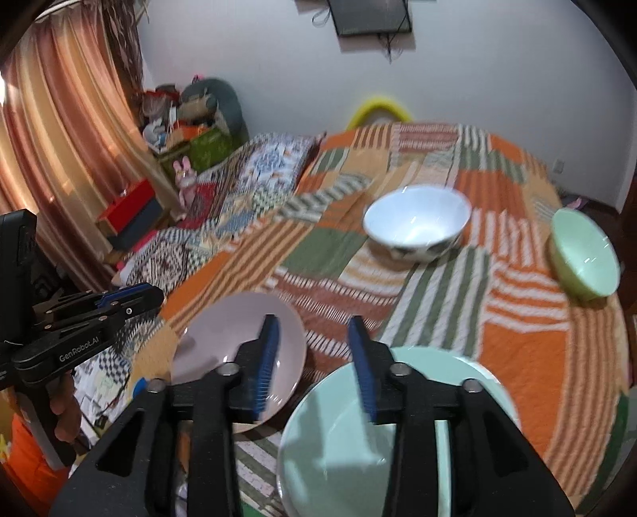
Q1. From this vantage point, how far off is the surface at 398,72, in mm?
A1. Approximately 965 millimetres.

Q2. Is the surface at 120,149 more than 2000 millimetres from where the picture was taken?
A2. No.

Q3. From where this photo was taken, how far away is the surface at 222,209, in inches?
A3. Approximately 29.3 inches.

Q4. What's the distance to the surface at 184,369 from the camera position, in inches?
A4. Approximately 8.9 inches.

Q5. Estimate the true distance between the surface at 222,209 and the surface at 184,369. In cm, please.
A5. Approximately 61.3 centimetres.

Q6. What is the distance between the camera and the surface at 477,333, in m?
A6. Approximately 0.201 metres.

